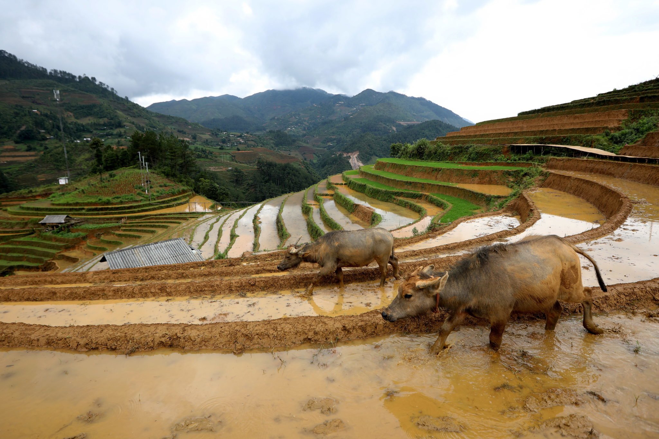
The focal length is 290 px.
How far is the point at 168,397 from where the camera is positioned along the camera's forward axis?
4.26 metres

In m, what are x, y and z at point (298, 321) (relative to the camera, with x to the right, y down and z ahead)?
(-0.60, 2.00, 5.71)

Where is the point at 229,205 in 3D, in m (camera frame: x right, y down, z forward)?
(-19.21, -2.66, 55.84)

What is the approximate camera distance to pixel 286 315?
650 cm

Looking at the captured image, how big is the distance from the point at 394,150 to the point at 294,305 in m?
49.3

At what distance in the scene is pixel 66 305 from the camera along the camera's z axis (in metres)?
7.91

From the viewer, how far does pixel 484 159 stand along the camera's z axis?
29.5 meters

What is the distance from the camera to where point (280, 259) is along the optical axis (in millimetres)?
11062

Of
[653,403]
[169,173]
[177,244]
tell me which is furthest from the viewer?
[169,173]

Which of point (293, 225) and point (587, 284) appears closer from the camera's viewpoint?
point (587, 284)

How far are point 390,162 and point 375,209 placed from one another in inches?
727

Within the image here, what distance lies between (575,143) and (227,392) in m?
31.6

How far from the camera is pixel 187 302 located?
294 inches

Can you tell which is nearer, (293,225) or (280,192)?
(293,225)

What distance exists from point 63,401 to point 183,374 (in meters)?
1.63

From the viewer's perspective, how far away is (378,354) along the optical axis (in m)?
4.85

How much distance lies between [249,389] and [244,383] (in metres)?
0.19

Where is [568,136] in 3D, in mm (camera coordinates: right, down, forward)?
(20731, -7185, 25234)

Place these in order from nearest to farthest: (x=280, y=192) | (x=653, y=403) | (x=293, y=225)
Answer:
1. (x=653, y=403)
2. (x=293, y=225)
3. (x=280, y=192)

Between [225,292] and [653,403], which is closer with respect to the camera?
[653,403]

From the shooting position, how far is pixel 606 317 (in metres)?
5.14

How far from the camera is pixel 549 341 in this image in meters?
4.67

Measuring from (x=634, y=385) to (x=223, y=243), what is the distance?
24.2 metres
